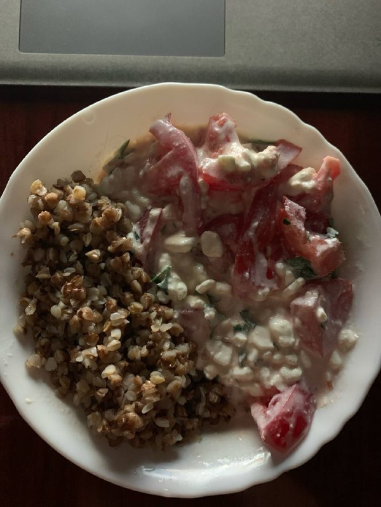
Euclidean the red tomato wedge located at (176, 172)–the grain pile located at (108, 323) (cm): 8.1
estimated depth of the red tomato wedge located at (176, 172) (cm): 39.8
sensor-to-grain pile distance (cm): 38.4
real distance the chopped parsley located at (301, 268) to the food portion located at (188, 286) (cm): 5.7
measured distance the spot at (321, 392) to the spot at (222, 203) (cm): 10.8
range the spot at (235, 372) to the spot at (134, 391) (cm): 5.2
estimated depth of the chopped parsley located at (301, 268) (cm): 40.4
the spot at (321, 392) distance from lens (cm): 40.8
